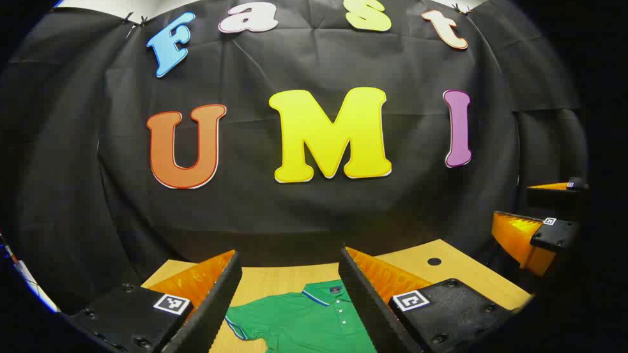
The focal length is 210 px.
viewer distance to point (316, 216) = 600 millimeters
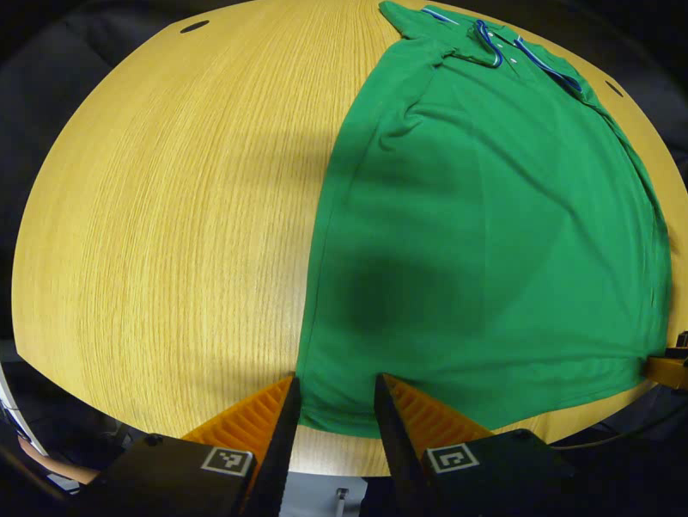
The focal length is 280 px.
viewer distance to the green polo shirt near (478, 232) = 156 millimeters
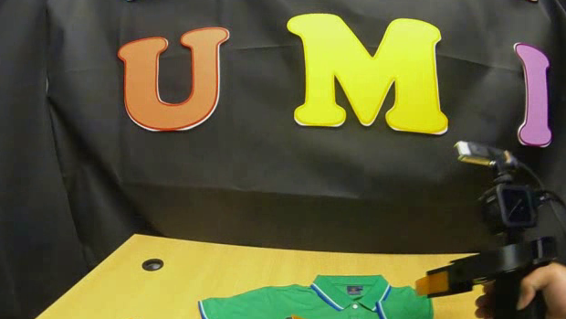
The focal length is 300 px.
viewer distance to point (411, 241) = 663 millimeters
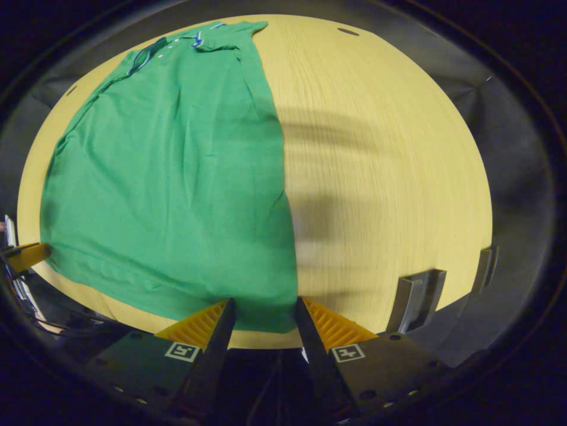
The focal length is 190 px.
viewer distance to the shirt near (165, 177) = 124 millimeters
